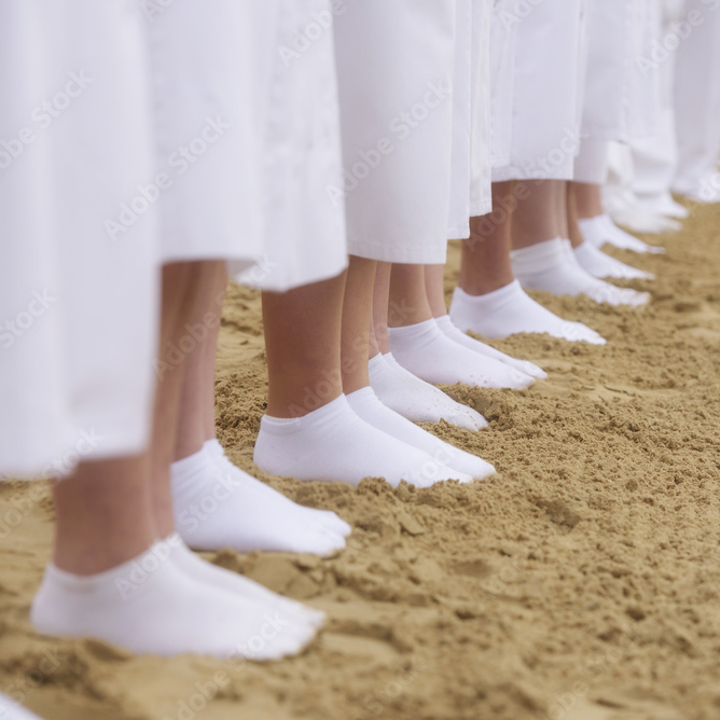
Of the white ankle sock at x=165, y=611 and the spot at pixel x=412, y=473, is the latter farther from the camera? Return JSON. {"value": true}
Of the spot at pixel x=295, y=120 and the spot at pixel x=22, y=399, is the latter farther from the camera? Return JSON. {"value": false}
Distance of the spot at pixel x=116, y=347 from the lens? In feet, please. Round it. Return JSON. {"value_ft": 3}
